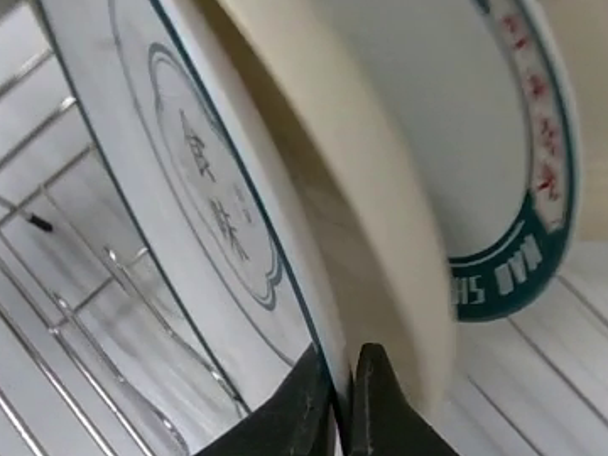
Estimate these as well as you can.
Q1. how much further is pixel column 21, row 255 than pixel column 365, row 429 from the cam
A1. 26.4 centimeters more distance.

Q2. how much farther is pixel column 4, row 316 compared to pixel column 463, row 374
A2. About 5.1 centimeters further away.

Q3. What's the range from the camera to pixel column 468, row 419?
A3. Somewhere near 29.0 centimeters.

Q4. How far do you reckon pixel column 4, row 316 is from pixel column 21, row 255?
A4. Estimated: 3.2 centimeters.

Q5. Does pixel column 472, row 429 lie farther from the camera than pixel column 206, row 335? Yes or no?
A5. Yes

Q6. How far is pixel column 463, row 374 from pixel column 468, row 419?
A6. Roughly 2.1 centimeters.

